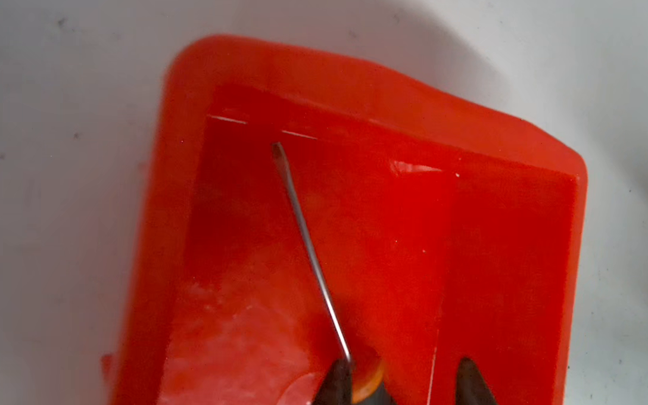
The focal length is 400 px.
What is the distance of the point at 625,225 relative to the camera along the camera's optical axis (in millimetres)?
256

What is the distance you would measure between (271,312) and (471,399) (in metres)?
0.08

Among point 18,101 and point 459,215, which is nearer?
point 18,101

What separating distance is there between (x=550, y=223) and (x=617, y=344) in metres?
0.21

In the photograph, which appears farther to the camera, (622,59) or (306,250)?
(622,59)

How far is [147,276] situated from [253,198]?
0.07 meters

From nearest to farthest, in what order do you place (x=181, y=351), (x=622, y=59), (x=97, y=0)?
(x=97, y=0), (x=181, y=351), (x=622, y=59)

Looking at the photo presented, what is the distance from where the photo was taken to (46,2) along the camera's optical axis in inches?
4.27

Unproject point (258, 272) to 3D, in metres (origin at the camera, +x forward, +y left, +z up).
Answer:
(0.140, 0.019, -0.020)

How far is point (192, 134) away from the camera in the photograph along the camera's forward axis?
7.1 centimetres

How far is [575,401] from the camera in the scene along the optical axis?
0.25 meters

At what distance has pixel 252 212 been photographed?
5.38 inches

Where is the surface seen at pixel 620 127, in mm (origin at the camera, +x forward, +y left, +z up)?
(241, -205, 47)

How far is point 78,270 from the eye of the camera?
0.396 feet

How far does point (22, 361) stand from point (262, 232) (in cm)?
6.2

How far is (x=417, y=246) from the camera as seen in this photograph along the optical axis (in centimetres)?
16.7

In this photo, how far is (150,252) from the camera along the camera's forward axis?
72 mm

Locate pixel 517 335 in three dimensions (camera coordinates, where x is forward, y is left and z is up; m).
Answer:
(0.141, -0.071, -0.045)

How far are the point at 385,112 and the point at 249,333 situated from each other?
0.285 feet

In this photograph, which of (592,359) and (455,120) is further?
(592,359)

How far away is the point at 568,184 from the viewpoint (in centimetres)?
12.5

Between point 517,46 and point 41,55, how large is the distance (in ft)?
0.62

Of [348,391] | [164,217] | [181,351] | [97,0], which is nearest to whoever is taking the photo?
[164,217]
